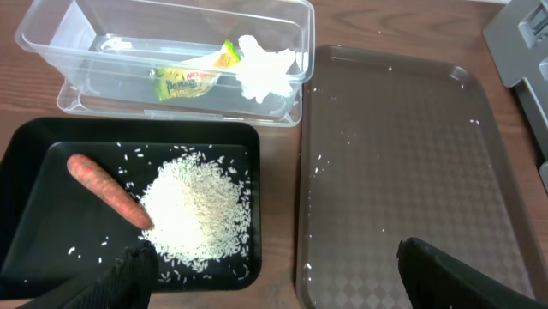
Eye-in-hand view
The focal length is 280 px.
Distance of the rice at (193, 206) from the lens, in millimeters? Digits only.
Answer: 325
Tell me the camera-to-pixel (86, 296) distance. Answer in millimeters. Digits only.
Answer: 62
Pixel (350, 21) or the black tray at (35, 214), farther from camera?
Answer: pixel (350, 21)
